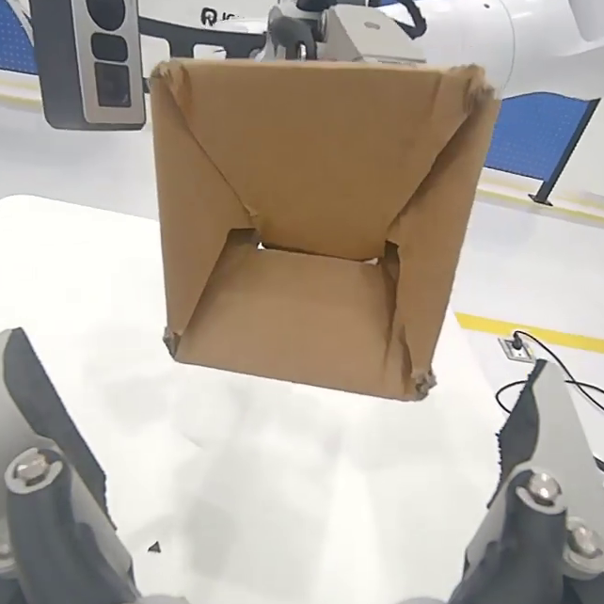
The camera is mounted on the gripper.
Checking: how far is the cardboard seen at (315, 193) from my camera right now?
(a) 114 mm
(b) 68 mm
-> a
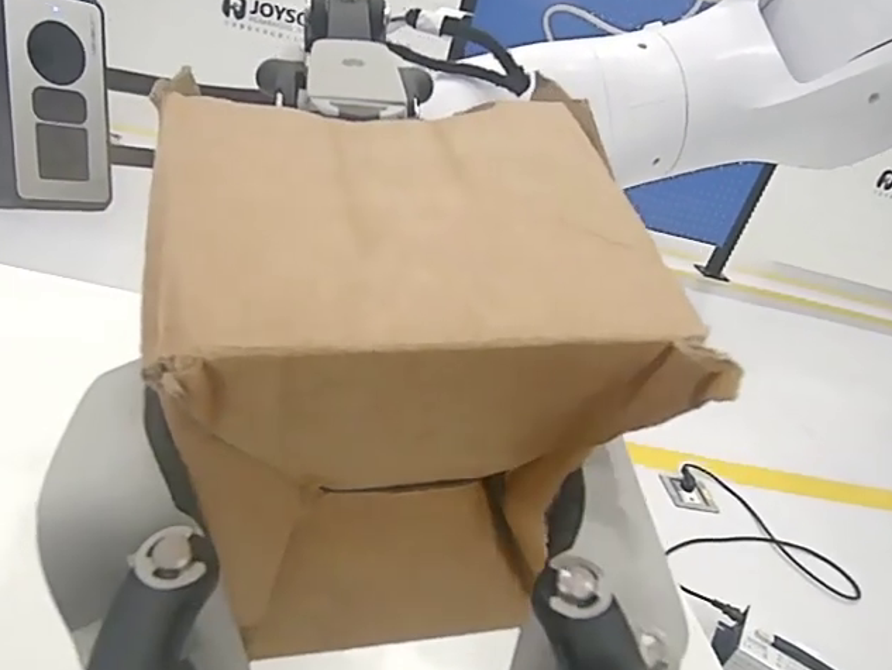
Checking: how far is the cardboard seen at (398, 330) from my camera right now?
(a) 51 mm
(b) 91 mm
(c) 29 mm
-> b
